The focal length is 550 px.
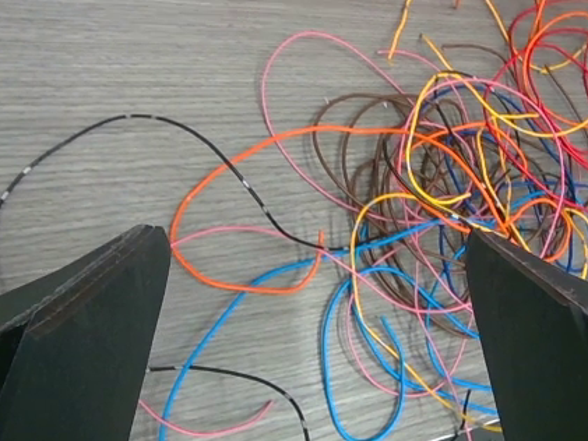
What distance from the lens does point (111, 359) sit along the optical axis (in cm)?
11.6

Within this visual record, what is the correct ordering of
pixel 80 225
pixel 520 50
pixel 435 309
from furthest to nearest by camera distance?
1. pixel 520 50
2. pixel 435 309
3. pixel 80 225

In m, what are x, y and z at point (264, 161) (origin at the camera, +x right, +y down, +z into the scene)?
(-0.013, -0.028, 0.259)

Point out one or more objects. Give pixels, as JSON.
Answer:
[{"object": "black cable", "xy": [145, 116]}]

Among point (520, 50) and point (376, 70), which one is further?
point (520, 50)

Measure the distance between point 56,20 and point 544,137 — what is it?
0.274 metres

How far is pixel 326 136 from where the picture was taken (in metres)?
0.272

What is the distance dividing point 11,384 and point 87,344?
24 millimetres

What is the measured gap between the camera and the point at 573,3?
1.176 feet

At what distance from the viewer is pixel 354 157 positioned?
0.904 ft

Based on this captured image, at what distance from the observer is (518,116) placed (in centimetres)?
30.0

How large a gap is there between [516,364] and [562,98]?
28.0 cm

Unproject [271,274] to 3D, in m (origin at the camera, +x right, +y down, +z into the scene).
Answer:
(-0.010, 0.024, 0.249)

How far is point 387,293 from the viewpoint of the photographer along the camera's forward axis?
0.272 metres

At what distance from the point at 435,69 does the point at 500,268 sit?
0.689 ft

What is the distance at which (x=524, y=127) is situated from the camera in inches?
12.67

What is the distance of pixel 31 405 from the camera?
8.6 cm

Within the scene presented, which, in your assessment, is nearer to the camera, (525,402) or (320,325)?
(525,402)
